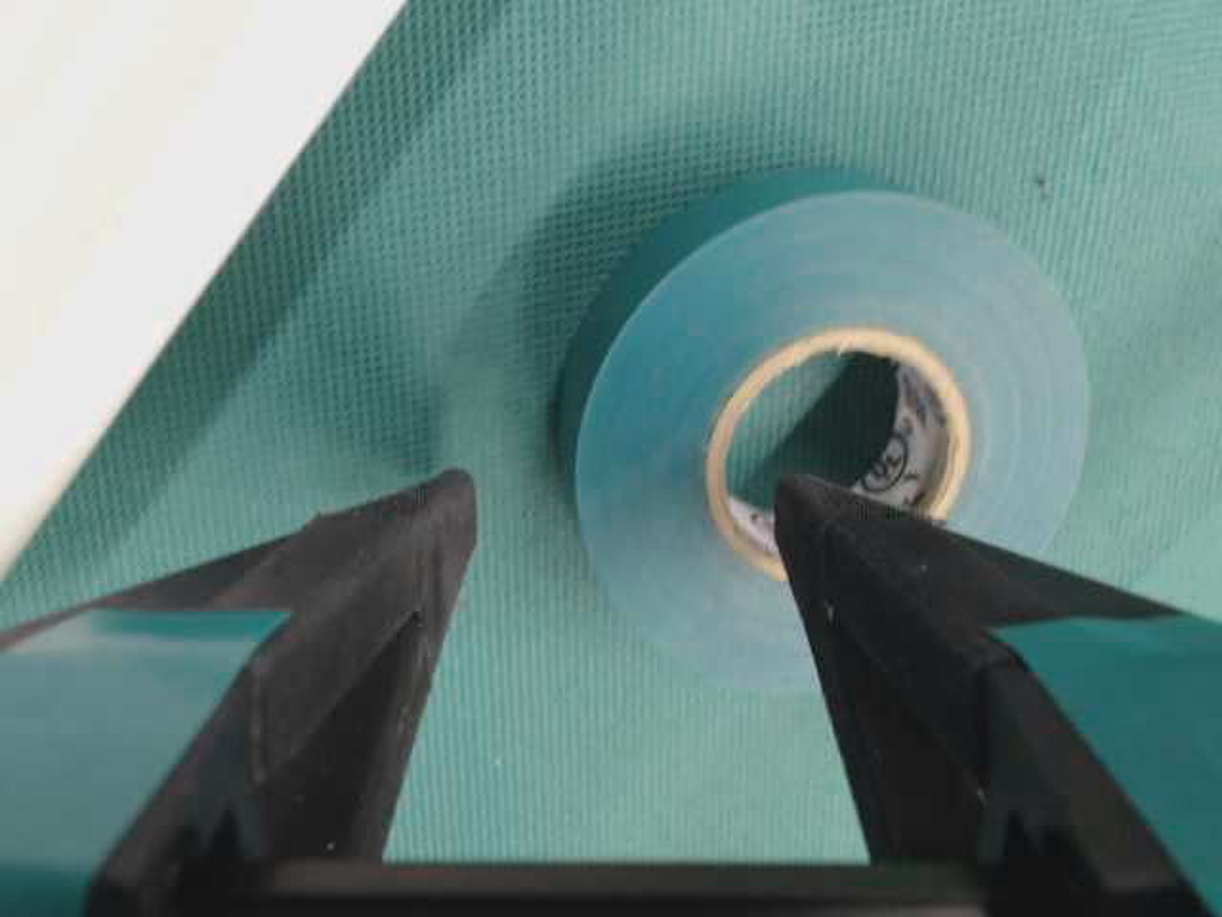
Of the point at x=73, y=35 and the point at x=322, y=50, the point at x=73, y=35 is lower.
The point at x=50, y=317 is 4 centimetres above the table.
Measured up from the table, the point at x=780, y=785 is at 0 centimetres.
